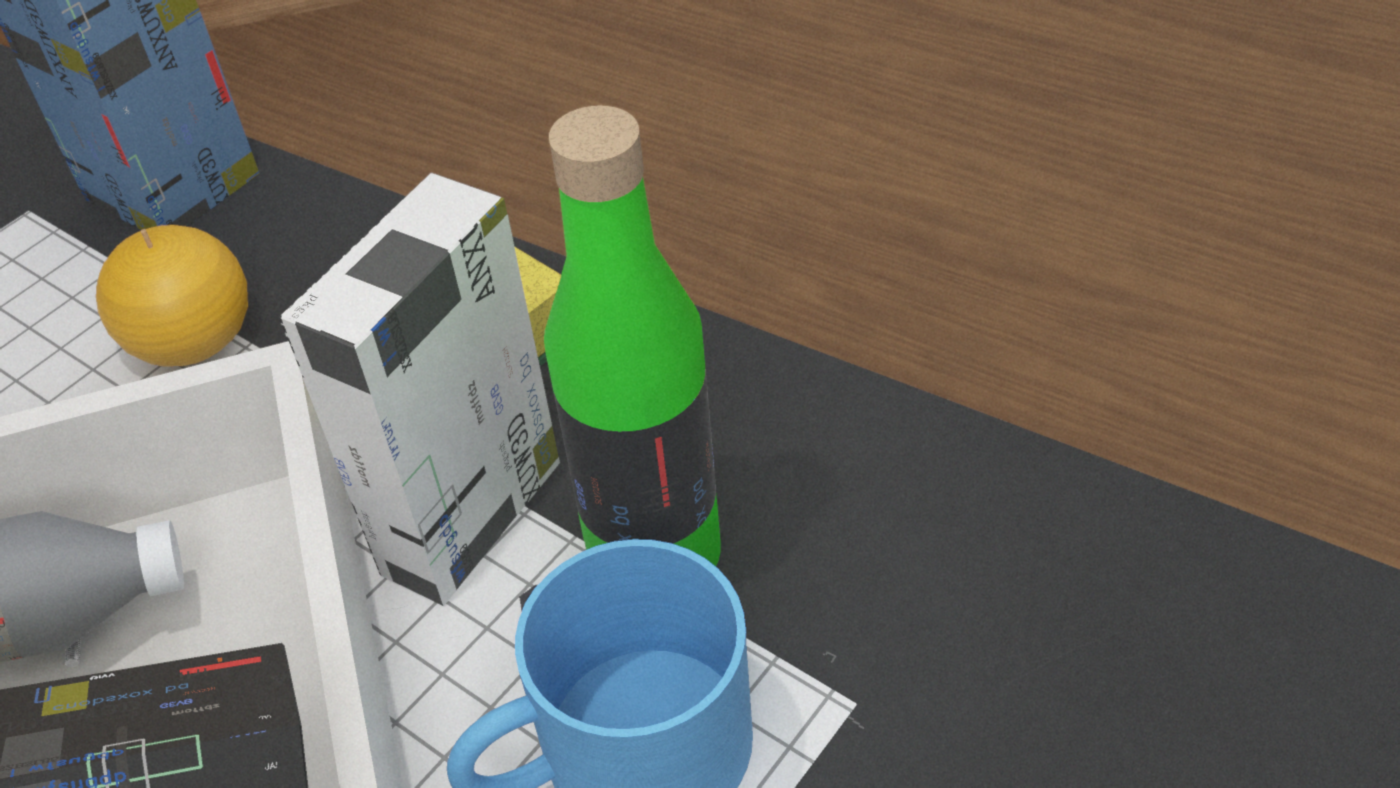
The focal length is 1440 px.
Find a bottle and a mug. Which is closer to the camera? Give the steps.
Bottle: pixel (626, 351), depth ≈ 51.6 cm
Mug: pixel (625, 671), depth ≈ 59.8 cm
Compare the depths: 51.6 < 59.8
Answer: bottle
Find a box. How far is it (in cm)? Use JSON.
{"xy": [428, 383], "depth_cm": 55.9}
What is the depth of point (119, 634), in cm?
62.8
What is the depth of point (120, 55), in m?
0.74
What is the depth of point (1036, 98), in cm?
194.5
